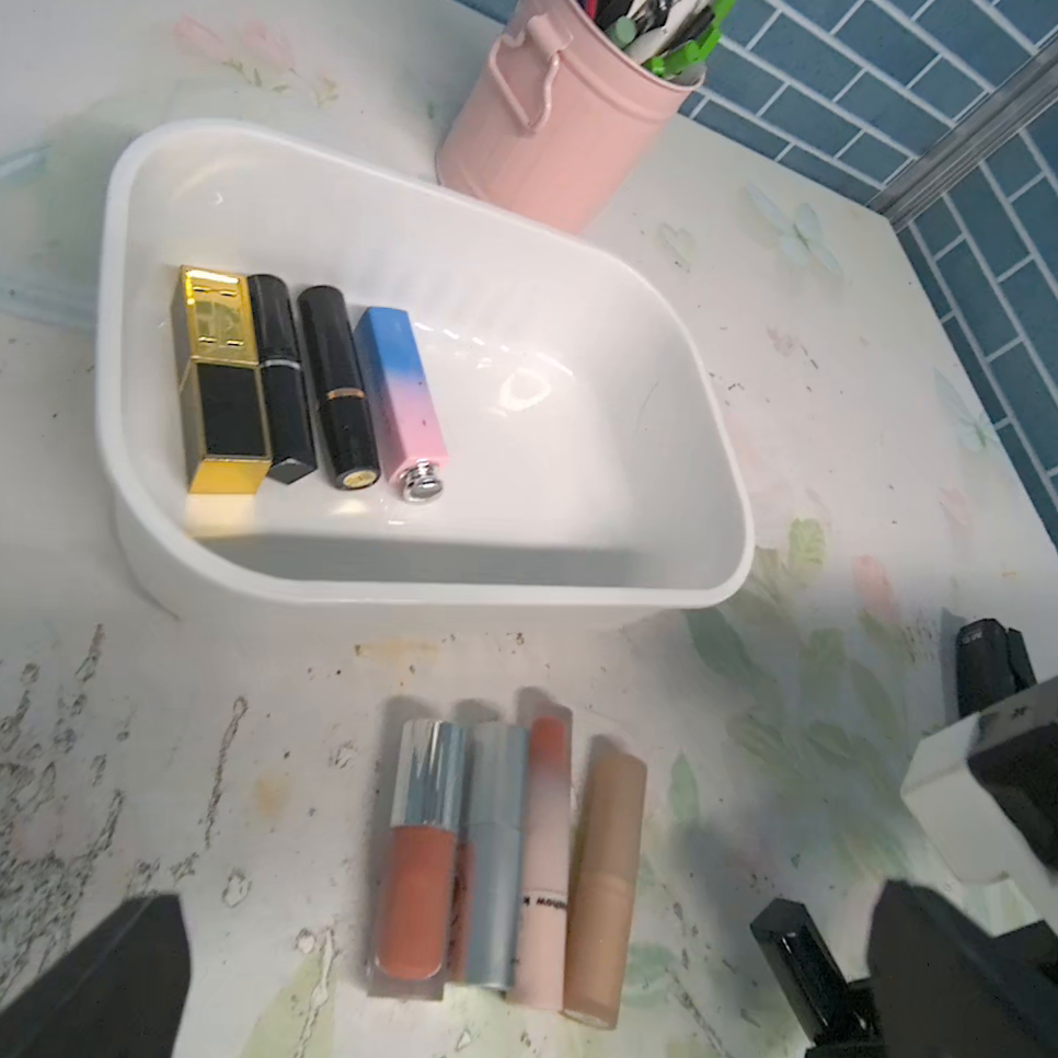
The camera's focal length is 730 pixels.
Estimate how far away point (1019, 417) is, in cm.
72.0
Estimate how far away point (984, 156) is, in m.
0.757
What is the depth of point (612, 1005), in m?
0.242
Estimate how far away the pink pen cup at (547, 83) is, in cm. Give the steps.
Real span ≈ 8.8 cm
Edge pixels: (490, 52), (653, 140)
Apparent span = √((653 − 490)² + (140 − 52)²) = 185 px
Depth = focal length × real span / apparent span = 730 × 8.8 / 185 = 34.7 cm
